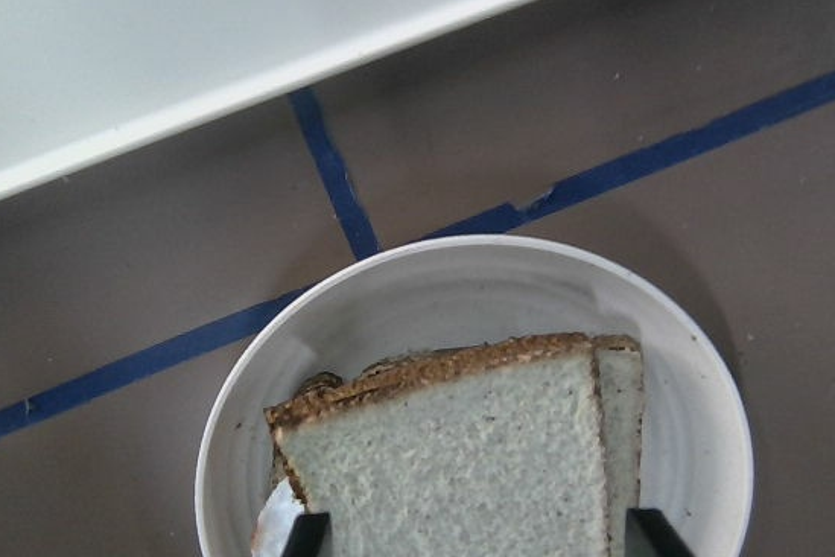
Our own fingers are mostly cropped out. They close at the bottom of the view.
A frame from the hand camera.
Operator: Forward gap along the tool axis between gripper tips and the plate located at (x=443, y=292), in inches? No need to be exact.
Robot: Approximately 4 inches
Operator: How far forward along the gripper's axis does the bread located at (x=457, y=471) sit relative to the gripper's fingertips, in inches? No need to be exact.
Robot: Approximately 3 inches
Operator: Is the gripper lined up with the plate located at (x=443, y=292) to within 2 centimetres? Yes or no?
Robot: No
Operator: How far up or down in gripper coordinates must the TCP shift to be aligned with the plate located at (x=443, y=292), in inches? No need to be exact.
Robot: Up: 2 inches
